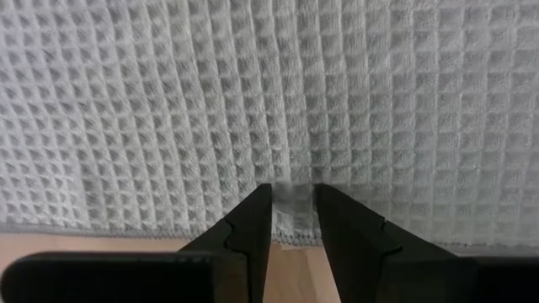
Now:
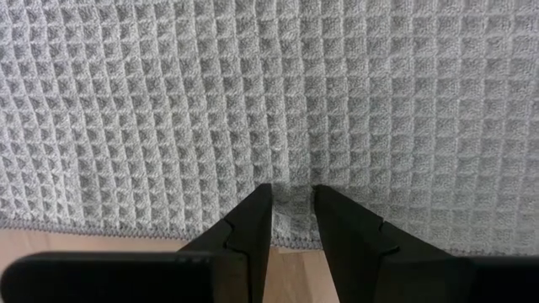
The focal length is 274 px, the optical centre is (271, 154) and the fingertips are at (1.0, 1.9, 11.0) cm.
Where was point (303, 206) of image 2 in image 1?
[306, 204]
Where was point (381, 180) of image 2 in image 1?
[382, 177]
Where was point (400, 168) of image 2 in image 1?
[402, 165]
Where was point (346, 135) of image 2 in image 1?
[347, 132]
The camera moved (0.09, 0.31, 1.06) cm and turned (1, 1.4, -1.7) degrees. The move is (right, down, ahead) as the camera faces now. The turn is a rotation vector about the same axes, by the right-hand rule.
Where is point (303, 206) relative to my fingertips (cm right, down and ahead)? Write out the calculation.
In image 1: (306, 204)
Lens distortion: small
Corrected for the turn = (306, 204) rotated by (-1, -1.4, 1.7) degrees = (298, 210)
Shift in x = 298 - 303 = -5 px, too small to triangulate
Depth: about 11.0 cm
Right of the camera = (x - centre x) * depth / focal length = (303 - 271) * 11.0 / 274 = 1.3 cm
Down from the camera = (y - centre y) * depth / focal length = (206 - 154) * 11.0 / 274 = 2.1 cm
From the fingertips = (right, down, depth) - fingertips = (1.3, 2.1, 11.0) - (1.0, 1.9, 11.0) = (0.3, 0.2, 0.0) cm
Between the fingers? yes
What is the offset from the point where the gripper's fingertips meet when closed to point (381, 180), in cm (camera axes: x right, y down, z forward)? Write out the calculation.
In image 1: (382, 177)
Lens distortion: small
Corrected for the turn = (382, 177) rotated by (-1, -1.4, 1.7) degrees = (374, 185)
Shift in x = 374 - 381 = -7 px, too small to triangulate
Depth: about 10.5 cm
Right of the camera = (x - centre x) * depth / focal length = (381 - 271) * 10.5 / 274 = 4.2 cm
Down from the camera = (y - centre y) * depth / focal length = (180 - 154) * 10.5 / 274 = 1.0 cm
From the fingertips = (right, down, depth) - fingertips = (4.2, 1.0, 10.5) - (1.0, 1.9, 11.0) = (3.2, -0.9, -0.5) cm
Between the fingers? maybe
